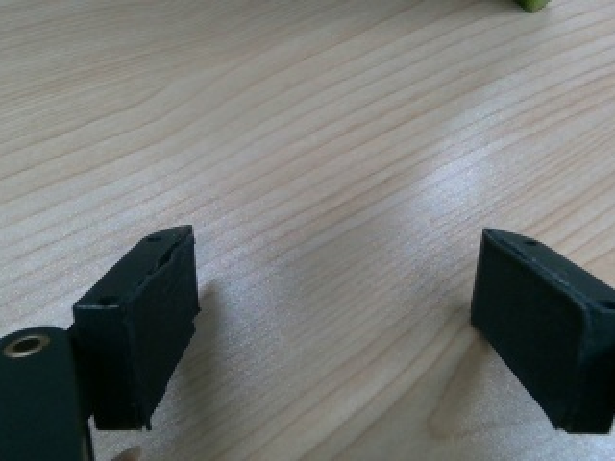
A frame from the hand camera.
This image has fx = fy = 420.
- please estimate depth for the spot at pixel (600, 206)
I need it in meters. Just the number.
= 0.122
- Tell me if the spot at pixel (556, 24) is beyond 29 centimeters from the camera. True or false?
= false
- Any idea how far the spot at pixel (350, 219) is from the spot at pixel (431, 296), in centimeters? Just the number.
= 3.0
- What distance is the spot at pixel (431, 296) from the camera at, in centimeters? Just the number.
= 10.7
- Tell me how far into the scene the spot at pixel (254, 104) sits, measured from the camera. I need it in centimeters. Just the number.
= 13.8
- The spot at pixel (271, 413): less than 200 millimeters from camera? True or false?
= true
